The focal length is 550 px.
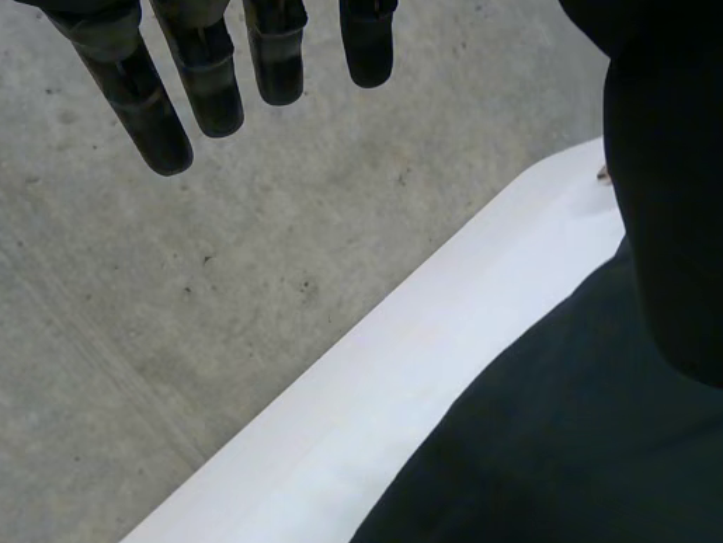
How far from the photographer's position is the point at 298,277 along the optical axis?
25.44 inches

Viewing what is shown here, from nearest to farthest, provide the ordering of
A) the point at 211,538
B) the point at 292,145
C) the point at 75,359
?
the point at 211,538 → the point at 75,359 → the point at 292,145

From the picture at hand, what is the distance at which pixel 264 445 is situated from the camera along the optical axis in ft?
1.674

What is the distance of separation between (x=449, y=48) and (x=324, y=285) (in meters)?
0.407

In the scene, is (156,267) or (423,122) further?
(423,122)

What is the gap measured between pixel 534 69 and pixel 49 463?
2.790ft

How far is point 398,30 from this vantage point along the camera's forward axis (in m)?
0.760

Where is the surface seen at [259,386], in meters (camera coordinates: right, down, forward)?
(-0.113, 0.127, 0.608)

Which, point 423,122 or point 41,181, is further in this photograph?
point 423,122

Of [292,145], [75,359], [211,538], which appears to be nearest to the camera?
[211,538]

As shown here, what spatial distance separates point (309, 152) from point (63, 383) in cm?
36.2

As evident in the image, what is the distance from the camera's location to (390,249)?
717mm

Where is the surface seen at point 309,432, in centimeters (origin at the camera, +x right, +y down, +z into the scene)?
(-4.6, 14.5, 49.1)

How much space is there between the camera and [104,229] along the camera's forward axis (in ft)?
1.796

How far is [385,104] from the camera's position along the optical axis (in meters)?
0.736

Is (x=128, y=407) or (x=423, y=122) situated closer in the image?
(x=128, y=407)

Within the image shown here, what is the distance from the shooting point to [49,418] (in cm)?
50.6

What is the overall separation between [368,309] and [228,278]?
17.9 cm

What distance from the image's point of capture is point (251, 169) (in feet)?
2.074

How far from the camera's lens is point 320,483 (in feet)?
1.309

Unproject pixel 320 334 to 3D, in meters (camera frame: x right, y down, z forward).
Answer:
(-0.048, 0.075, 0.652)

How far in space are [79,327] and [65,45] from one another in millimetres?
271

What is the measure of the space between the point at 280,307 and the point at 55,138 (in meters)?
0.275
